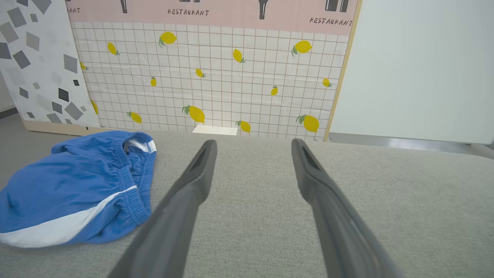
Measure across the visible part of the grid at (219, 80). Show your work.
Real size ≈ 125.4 cm
Edge pixels: (84, 72), (335, 87)
Apparent size = √((335 - 84)² + (87 - 72)²) = 251 px
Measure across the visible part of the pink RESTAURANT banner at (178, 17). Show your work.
Real size ≈ 124.9 cm
Edge pixels: (70, 17), (353, 17)
Apparent size = 353 - 70 = 283 px
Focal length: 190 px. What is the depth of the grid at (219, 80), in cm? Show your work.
Distance from the camera = focal length · real size / apparent size = 190 · 125.4 / 251 = 94.9 cm
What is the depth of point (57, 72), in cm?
94.4
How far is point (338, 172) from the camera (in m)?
0.34
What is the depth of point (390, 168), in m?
0.37
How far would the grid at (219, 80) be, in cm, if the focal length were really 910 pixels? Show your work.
Distance from the camera = focal length · real size / apparent size = 910 · 125.4 / 251 = 454.6 cm
